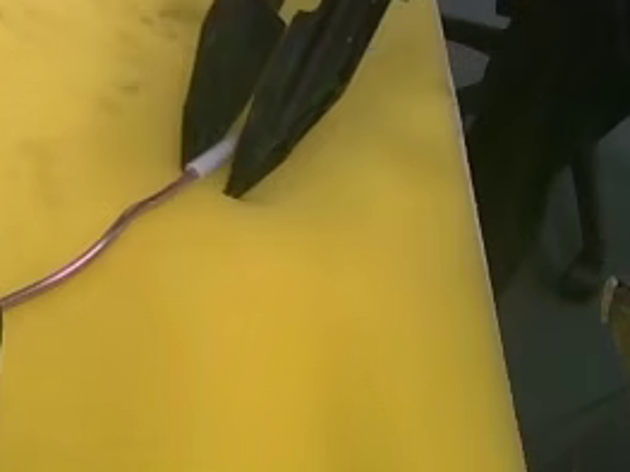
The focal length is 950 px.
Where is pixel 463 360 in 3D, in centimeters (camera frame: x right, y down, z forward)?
(3.3, 2.8, 21.8)

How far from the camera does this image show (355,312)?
0.735 ft

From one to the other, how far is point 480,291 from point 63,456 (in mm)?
107

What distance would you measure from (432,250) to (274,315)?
47 mm

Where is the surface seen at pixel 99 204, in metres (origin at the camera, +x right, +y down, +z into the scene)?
(-0.056, -0.008, 0.242)

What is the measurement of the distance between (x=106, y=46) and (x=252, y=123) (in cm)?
7.7

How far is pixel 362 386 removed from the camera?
0.208 metres

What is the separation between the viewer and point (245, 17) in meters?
0.261

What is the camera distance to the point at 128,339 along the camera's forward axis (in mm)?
211

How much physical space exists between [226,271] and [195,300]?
0.012 meters

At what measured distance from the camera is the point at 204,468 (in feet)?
0.617

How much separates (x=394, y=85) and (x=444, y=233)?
66 mm

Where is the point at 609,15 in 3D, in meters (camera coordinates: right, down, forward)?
(0.284, -0.214, 0.951)

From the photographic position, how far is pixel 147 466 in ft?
0.613

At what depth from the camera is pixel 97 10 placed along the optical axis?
1.019ft

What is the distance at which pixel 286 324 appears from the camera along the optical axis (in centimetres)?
21.9

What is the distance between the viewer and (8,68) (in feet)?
0.928
